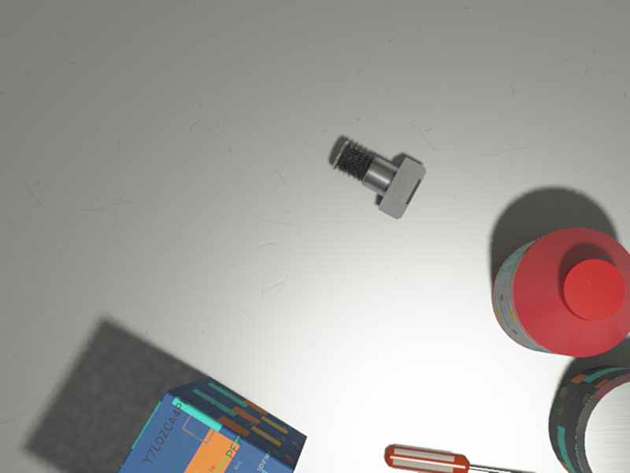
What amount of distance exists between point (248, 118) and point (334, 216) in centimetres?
8.1

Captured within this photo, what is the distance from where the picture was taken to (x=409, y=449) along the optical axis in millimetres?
812

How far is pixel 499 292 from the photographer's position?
2.558ft

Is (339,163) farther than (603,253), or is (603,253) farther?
(339,163)

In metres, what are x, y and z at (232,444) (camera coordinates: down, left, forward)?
(0.097, 0.038, 0.632)

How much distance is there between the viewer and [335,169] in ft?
2.741

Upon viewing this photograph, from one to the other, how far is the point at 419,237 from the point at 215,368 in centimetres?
14.8

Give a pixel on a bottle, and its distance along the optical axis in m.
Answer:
[565, 293], 0.666 m

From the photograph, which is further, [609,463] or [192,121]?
[192,121]

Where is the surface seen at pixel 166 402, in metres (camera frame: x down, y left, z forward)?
(0.077, 0.069, 0.634)

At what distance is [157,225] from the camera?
0.836 metres

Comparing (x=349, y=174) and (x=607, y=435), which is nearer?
(x=607, y=435)

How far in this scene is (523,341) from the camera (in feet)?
2.544

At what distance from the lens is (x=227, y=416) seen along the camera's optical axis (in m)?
0.681

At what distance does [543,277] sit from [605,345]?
0.051m

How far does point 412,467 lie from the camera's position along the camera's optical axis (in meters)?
0.810

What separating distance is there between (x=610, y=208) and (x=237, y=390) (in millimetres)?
254

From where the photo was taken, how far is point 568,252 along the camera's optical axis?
697mm
